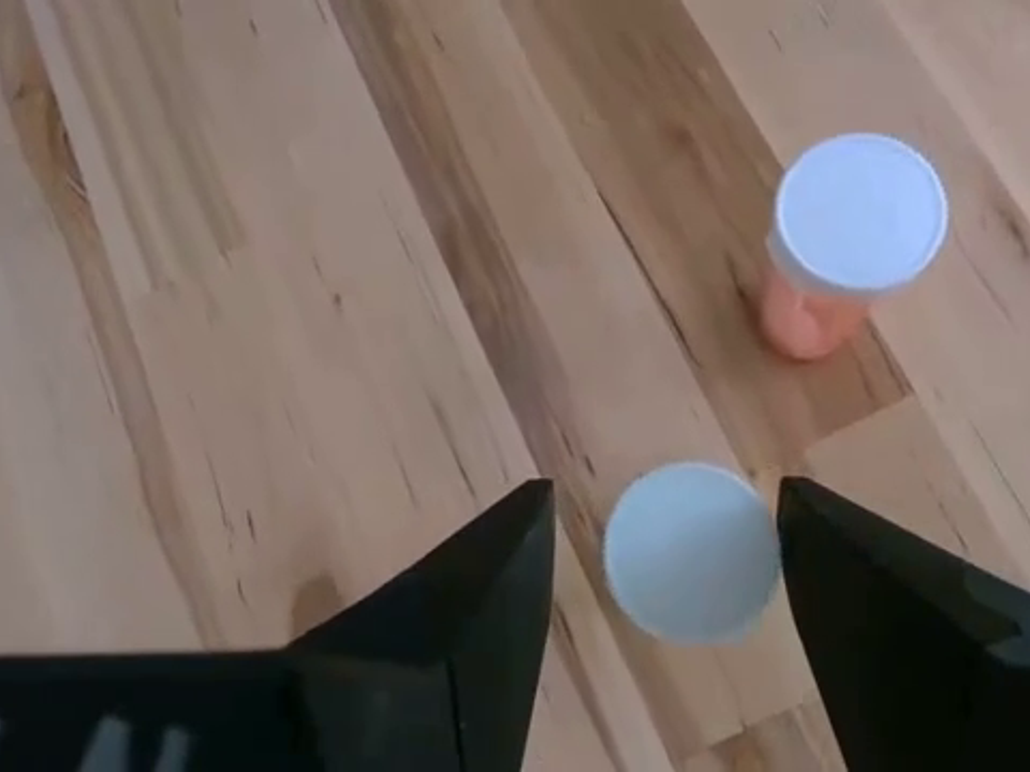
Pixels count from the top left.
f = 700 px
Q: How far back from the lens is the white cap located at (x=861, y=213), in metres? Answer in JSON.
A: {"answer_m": 0.105}
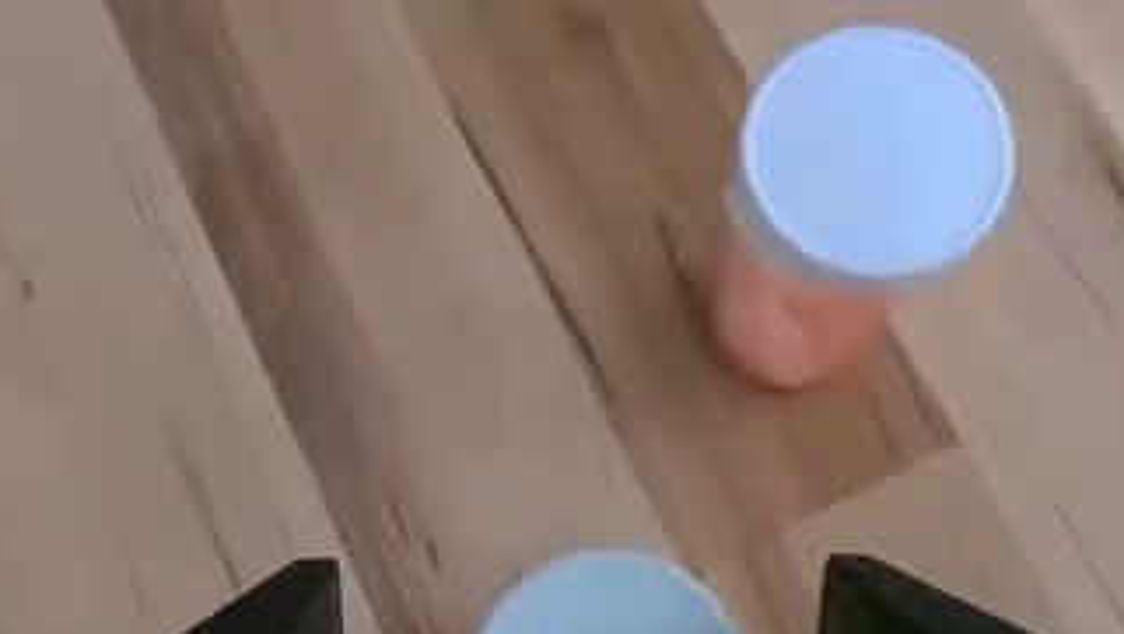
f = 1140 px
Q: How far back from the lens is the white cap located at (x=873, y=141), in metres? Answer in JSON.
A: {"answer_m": 0.108}
